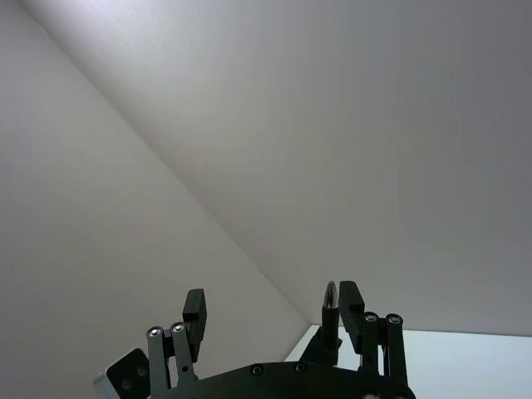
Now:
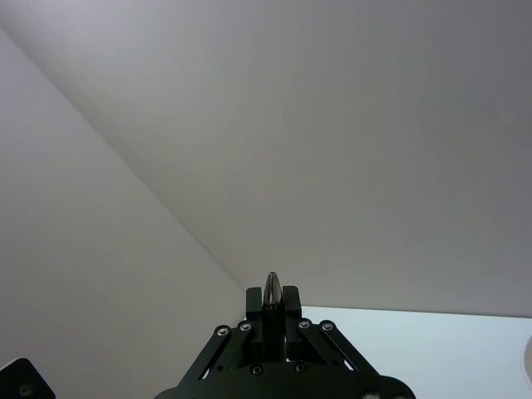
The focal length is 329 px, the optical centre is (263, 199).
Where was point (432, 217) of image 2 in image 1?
[476, 240]
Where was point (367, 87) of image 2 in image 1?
[405, 129]
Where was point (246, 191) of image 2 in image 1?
[301, 219]
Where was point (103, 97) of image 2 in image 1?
[176, 141]
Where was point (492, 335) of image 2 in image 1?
out of view
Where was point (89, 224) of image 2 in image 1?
[163, 249]
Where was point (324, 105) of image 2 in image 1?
[368, 144]
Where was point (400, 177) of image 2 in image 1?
[441, 204]
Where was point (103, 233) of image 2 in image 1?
[175, 258]
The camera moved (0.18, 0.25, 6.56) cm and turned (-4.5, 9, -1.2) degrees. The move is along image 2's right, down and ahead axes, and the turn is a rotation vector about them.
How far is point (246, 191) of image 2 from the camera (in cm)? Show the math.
Same point in image 1: (301, 219)
Lens distortion: small
Corrected for the turn = (301, 219) rotated by (4.5, -9, 1.2) degrees = (249, 193)
Shift in x = 249 - 246 = 3 px, too small to triangulate
Depth ≈ 57.4 cm
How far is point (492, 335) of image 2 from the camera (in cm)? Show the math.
Same point in image 1: out of view, so can't triangulate
Depth ≈ 40.0 cm
